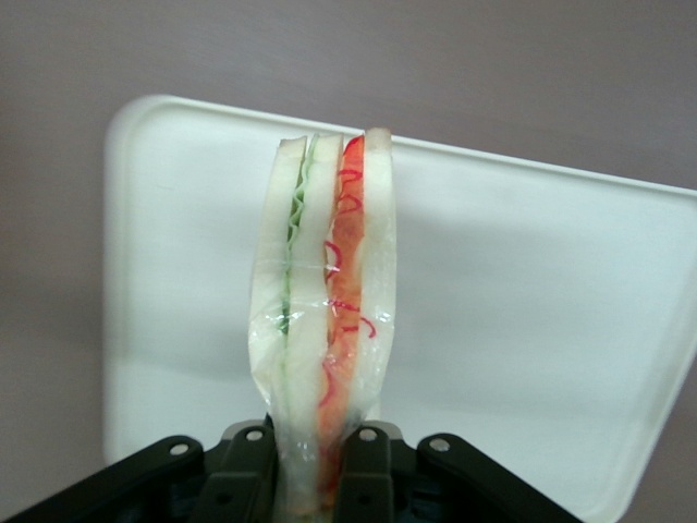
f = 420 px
farther from viewpoint the tray seen at (524, 305) vs the sandwich seen at (325, 326): tray
the spot at (516, 387) depth value (cm): 30
Euclidean the spot at (430, 427)–the sandwich seen at (325, 326) (cm): 21
camera depth of the spot at (147, 263) (cm): 26
the spot at (292, 429)/the spot at (497, 356) farther from lens: spot at (497, 356)
the spot at (430, 427) depth estimate (cm): 30
